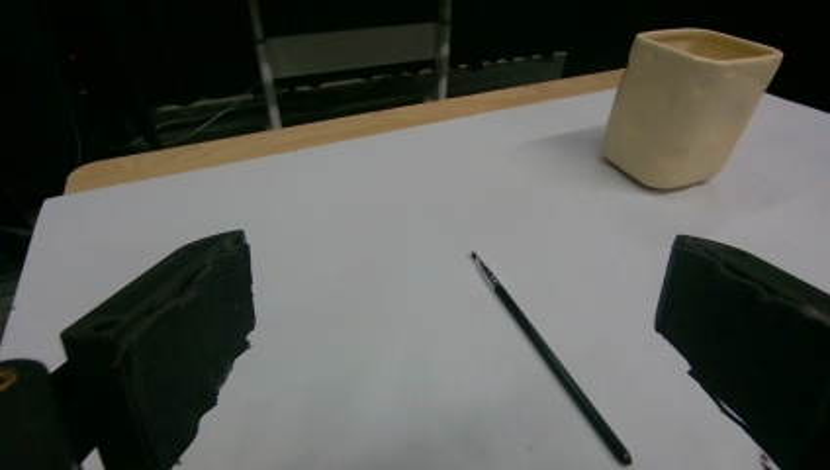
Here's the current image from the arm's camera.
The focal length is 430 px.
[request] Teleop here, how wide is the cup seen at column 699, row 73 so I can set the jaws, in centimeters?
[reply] Roughly 10.2 cm.
